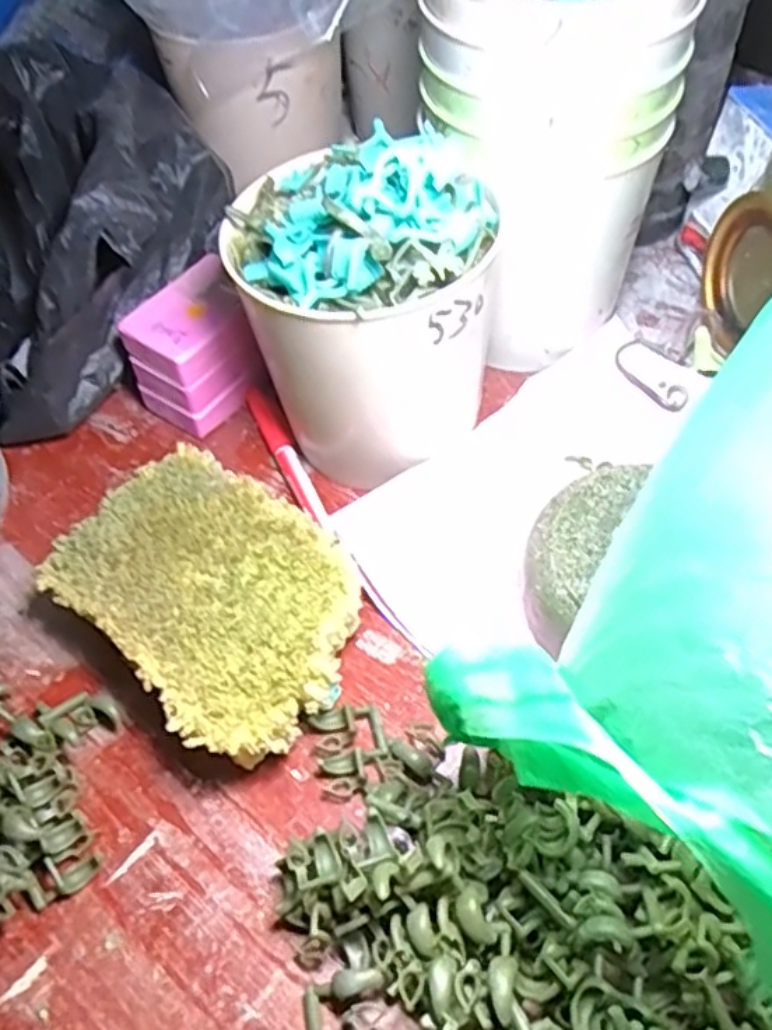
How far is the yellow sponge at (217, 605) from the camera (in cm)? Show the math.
Edge pixels: (123, 481), (328, 706)
True span ≈ 12.9 cm
Apparent span = √((328 - 123)² + (706 - 481)²) = 304 px
Focal length ≈ 790 px
Depth = focal length × true span / apparent span = 790 × 12.9 / 304 = 33.5 cm
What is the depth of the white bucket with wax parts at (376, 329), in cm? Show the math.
Edge pixels: (307, 154), (432, 456)
True span ≈ 14.5 cm
Apparent span = √((432 - 307)² + (456 - 154)²) = 327 px
Depth = focal length × true span / apparent span = 790 × 14.5 / 327 = 35.0 cm
